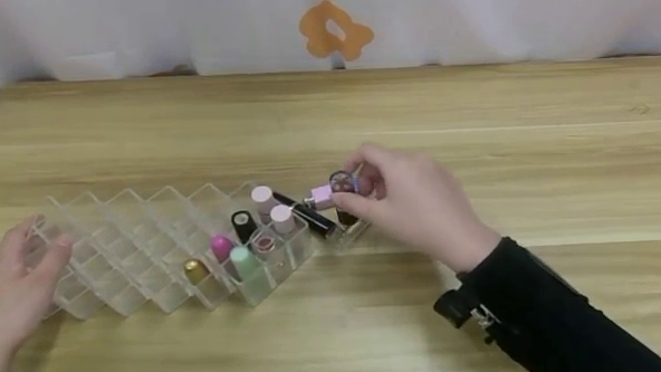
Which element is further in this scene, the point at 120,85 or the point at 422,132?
the point at 120,85

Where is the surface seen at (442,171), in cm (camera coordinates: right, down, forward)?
(9.3, -1.3, 44.1)

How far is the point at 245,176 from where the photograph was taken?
0.604 m

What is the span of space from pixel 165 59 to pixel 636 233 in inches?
24.00

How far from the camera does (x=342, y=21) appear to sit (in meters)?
0.632

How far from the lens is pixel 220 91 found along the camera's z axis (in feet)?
2.271

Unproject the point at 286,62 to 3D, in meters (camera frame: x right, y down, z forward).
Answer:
(-0.058, -0.182, 0.702)

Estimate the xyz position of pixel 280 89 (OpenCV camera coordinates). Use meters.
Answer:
(-0.064, -0.140, 0.691)

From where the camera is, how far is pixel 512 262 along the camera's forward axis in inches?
15.80

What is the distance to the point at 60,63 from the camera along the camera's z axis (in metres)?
0.699

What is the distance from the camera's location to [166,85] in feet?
2.328

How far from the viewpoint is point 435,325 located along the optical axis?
1.663 feet

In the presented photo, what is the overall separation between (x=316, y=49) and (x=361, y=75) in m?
0.073

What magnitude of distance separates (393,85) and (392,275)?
0.932ft

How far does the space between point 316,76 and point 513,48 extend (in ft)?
0.881

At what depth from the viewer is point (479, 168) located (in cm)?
59.6

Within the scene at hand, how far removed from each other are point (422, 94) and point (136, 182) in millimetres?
359

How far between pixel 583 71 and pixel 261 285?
51.9 cm

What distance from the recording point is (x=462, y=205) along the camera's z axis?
430 millimetres
